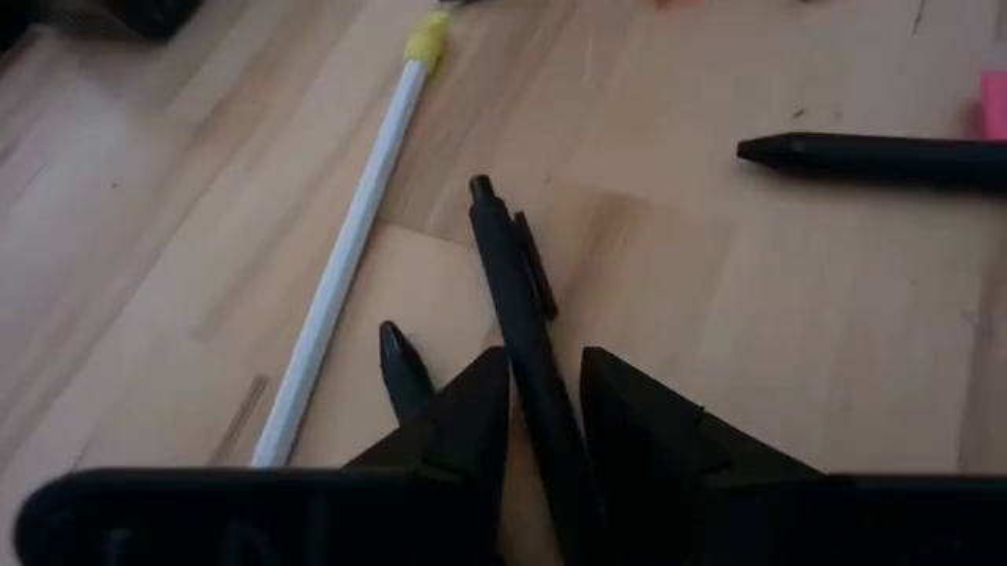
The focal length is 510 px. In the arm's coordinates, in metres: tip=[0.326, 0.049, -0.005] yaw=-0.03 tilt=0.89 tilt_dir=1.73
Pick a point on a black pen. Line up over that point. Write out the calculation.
Black pen: at (527, 354)
Spot straight below the gripper: (554, 377)
Error right in the image: about -0.005 m
Error up in the image: about 0.004 m
Image right, in the arm's axes = (cos(yaw), sin(yaw)) = (cos(-0.03), sin(-0.03)) = (1.000, -0.030)
Image up, in the arm's axes = (-sin(yaw), cos(yaw)) = (0.030, 1.000)
Move = error right * image right + error up * image up = -0.005 * (1.000, -0.030) + 0.004 * (0.030, 1.000) = (-0.005, 0.004) m
Goal = tip + move = (0.326, 0.049) + (-0.005, 0.004) = (0.321, 0.053) m
Length of the move = sqrt((-0.005)^2 + 0.004^2) = 0.006 m
Lined up before moving (within 0.02 m)? 0.006 < 0.02, so yes
